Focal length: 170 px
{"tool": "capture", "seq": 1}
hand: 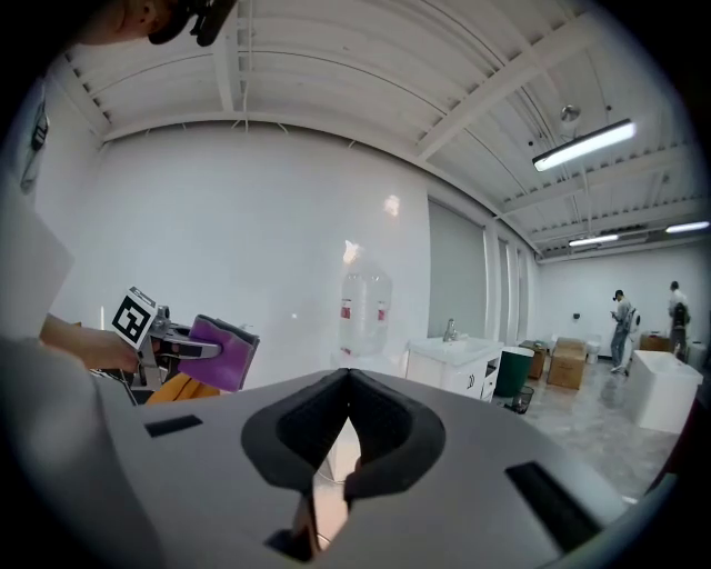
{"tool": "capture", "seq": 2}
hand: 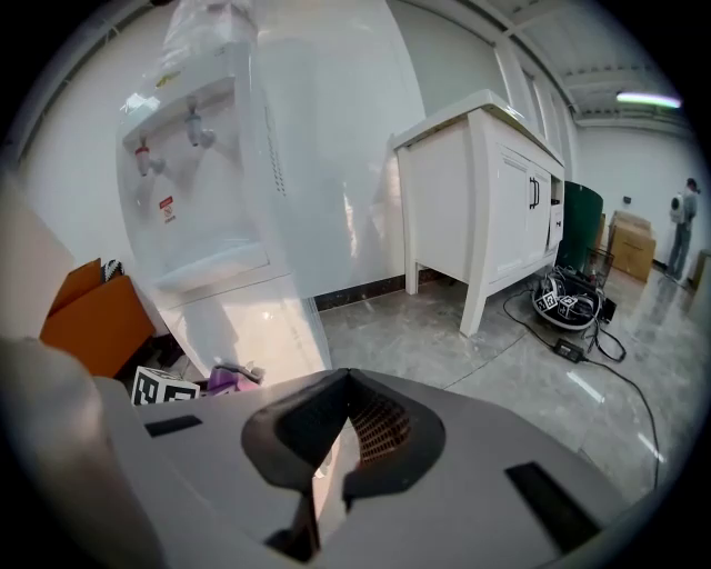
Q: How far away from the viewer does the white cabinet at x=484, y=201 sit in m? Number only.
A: 0.4
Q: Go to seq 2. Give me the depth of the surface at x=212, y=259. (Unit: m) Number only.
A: 0.2
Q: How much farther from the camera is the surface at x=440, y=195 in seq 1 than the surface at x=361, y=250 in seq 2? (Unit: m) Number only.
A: 1.1
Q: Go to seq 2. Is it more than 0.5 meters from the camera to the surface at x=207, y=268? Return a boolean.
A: False
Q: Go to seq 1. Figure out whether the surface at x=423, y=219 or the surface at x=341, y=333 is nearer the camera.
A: surface at x=341, y=333
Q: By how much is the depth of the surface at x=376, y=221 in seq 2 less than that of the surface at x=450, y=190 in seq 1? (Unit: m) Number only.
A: 1.1
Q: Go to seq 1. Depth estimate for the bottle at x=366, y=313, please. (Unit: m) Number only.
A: 0.8
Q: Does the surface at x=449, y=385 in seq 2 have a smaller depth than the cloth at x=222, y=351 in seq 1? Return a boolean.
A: False
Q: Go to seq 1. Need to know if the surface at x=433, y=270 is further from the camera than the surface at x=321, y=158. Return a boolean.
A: True
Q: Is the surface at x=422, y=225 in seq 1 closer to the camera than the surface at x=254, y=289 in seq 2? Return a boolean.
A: False
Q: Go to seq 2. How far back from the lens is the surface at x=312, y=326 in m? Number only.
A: 0.3
